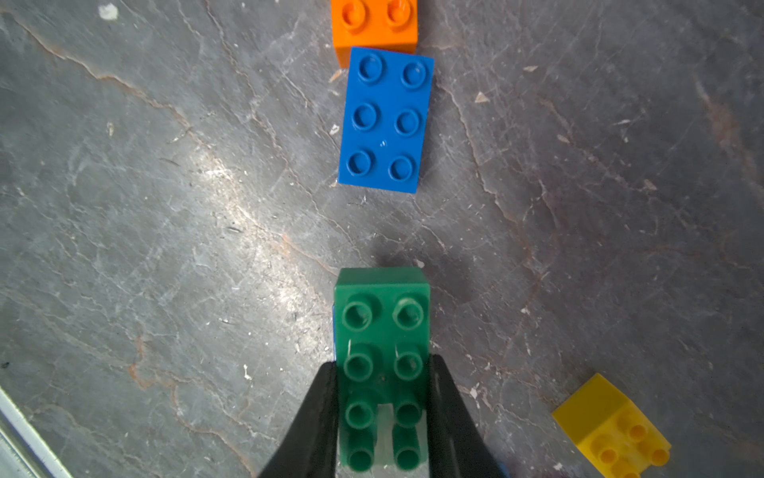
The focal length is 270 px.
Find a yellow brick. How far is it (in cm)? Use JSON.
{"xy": [601, 419], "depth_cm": 12.4}
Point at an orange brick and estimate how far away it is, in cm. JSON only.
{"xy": [372, 24], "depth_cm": 9.9}
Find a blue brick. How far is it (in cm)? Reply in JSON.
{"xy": [388, 78], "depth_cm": 10.1}
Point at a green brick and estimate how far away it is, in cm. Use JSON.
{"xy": [380, 297], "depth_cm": 8.6}
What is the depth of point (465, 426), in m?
0.061
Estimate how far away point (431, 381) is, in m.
0.080
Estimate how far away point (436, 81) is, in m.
0.120
